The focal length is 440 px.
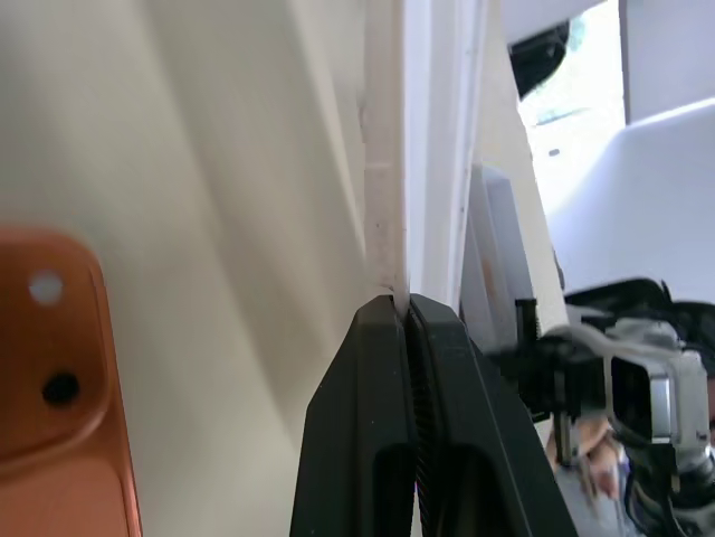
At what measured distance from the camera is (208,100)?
153mm

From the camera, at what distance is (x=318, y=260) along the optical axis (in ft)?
0.62

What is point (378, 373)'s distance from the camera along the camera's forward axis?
6.6 cm

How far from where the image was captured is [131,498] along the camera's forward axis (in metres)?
0.10

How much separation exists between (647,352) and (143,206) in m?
0.27

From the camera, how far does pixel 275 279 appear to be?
0.17 m

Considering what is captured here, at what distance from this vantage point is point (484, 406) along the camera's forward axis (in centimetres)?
6.2

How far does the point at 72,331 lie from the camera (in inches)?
3.92

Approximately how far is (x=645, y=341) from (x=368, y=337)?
0.928ft

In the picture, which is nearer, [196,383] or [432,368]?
[432,368]

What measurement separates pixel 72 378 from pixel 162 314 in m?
0.03

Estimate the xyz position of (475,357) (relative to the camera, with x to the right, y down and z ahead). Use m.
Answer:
(0.018, 0.014, 0.070)

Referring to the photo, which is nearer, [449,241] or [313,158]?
[449,241]

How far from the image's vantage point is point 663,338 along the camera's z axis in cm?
29.0

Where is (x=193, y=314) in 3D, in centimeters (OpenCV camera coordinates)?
(-5.0, 1.3, 13.3)

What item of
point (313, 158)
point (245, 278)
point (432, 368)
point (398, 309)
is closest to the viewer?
point (432, 368)

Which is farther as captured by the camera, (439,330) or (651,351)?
(651,351)

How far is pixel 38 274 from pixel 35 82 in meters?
0.05

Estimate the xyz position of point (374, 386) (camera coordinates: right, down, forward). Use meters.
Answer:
(0.002, 0.017, 0.064)

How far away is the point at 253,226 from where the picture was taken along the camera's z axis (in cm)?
16.1

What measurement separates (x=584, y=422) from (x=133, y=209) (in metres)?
0.29

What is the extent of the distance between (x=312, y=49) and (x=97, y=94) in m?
0.12

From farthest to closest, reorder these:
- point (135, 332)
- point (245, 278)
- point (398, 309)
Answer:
point (245, 278)
point (135, 332)
point (398, 309)
